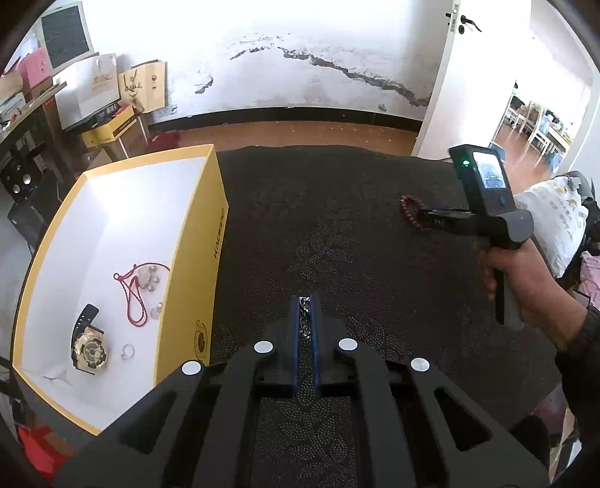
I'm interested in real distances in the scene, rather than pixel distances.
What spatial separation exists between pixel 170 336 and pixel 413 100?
1853mm

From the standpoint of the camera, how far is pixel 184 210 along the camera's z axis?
0.313 metres

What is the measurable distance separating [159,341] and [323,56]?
1.564m

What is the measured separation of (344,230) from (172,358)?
0.847 feet

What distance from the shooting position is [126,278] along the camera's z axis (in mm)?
245

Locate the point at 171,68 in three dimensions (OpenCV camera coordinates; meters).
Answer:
(-0.835, -1.123, 0.977)

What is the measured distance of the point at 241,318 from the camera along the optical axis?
236 millimetres

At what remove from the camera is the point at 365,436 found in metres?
0.041

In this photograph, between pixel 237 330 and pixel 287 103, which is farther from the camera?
pixel 287 103

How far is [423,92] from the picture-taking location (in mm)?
1241

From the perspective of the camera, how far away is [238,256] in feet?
0.923

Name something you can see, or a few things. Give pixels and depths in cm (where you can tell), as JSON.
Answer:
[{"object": "gold watch", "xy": [87, 347]}, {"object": "monitor", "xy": [67, 33]}, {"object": "red cord necklace", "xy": [137, 289]}, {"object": "yellow box", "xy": [210, 240], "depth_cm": 23.6}, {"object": "silver chain", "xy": [306, 319]}, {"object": "white door", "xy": [483, 75]}]

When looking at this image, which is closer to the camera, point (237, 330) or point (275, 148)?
point (237, 330)

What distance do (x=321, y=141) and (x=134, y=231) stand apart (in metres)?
1.223

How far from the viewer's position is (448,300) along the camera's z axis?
254 millimetres

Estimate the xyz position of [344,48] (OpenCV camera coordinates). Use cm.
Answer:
(27.3, -120.3, 102.9)

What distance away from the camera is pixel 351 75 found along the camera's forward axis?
1.179 m

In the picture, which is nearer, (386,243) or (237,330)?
(237,330)
